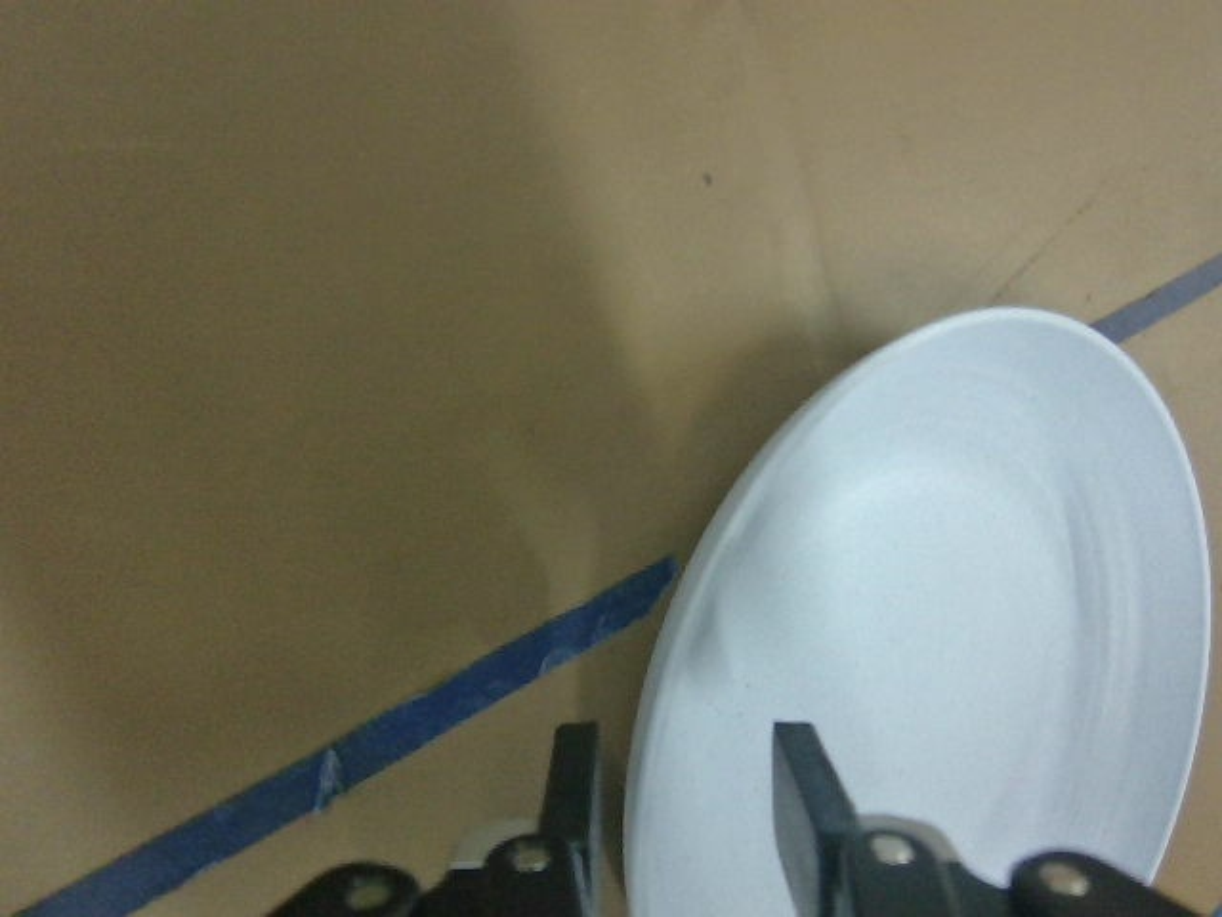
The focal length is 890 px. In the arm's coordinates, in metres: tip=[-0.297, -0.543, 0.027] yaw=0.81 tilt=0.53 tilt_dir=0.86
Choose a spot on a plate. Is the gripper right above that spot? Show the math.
Plate: pixel (951, 572)
Going straight down, the gripper lands at: (630, 743)
Gap right in the image: about 0.098 m
Gap up in the image: about 0.022 m
Image right, in the arm's axes = (cos(yaw), sin(yaw)) = (cos(0.81), sin(0.81)) = (0.689, 0.724)
Image up, in the arm's axes = (-sin(yaw), cos(yaw)) = (-0.724, 0.689)
Move = gap right * image right + gap up * image up = 0.098 * (0.689, 0.724) + 0.022 * (-0.724, 0.689) = (0.052, 0.086) m
New position = tip + move = (-0.297, -0.543) + (0.052, 0.086) = (-0.245, -0.457) m
Length of the move = sqrt(0.052^2 + 0.086^2) = 0.100 m
Lined up (within 0.02 m)? 0.100 >= 0.02, so no
